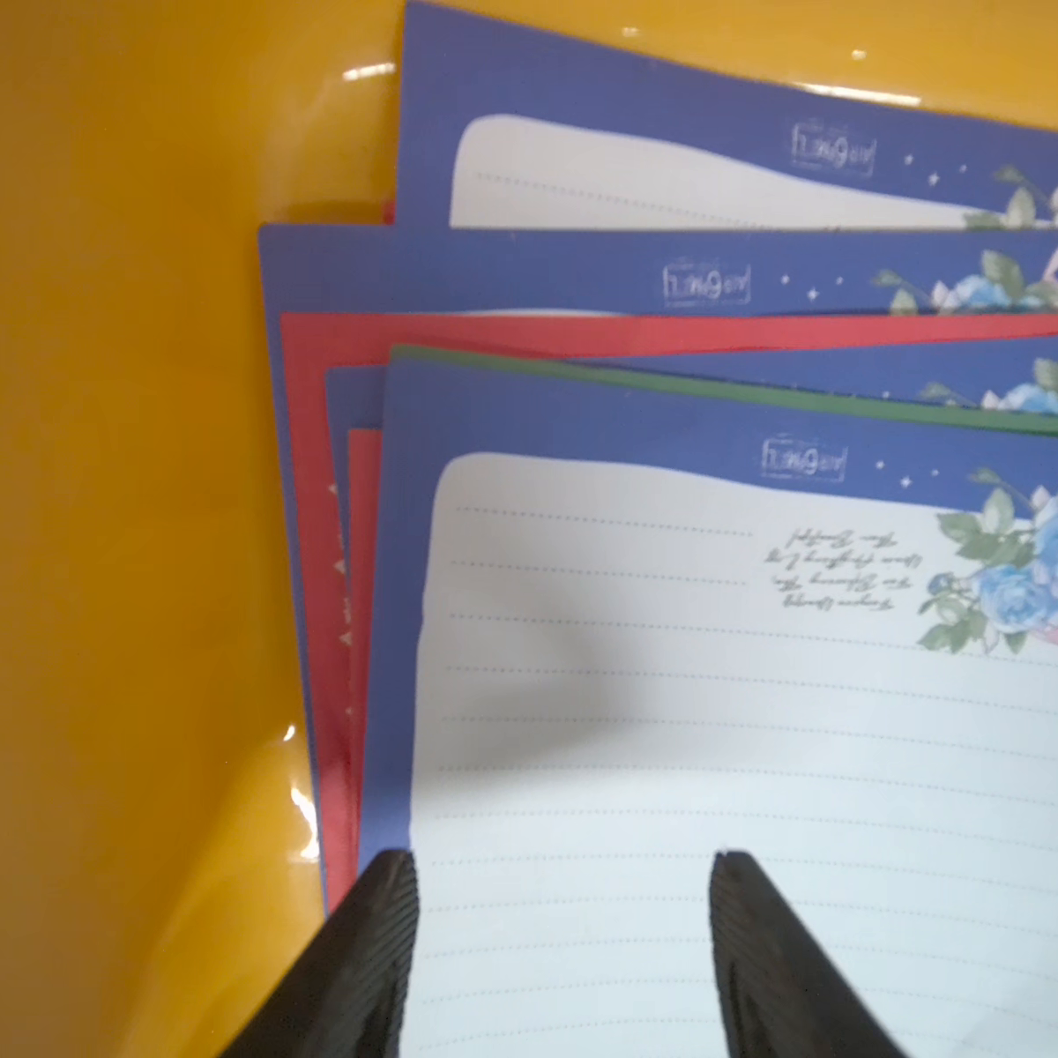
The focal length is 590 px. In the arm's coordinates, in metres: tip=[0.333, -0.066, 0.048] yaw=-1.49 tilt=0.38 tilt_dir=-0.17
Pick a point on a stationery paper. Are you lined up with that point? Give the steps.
Stationery paper: at (845, 637)
Spot straight below the gripper: (541, 776)
Gap right in the picture: about 0.062 m
Gap up in the picture: about 0.029 m
Picture right, in the arm's axes = (cos(yaw), sin(yaw)) = (cos(-1.49), sin(-1.49)) = (0.081, -0.997)
Picture up, in the arm's axes = (-sin(yaw), cos(yaw)) = (0.997, 0.081)
Move = gap right * picture right + gap up * picture up = 0.062 * (0.081, -0.997) + 0.029 * (0.997, 0.081) = (0.034, -0.059) m
New position = tip + move = (0.333, -0.066) + (0.034, -0.059) = (0.367, -0.125) m
Distance to move = sqrt(0.034^2 + (-0.059)^2) = 0.068 m
Lined up (within 0.02 m)? 0.068 >= 0.02, so no
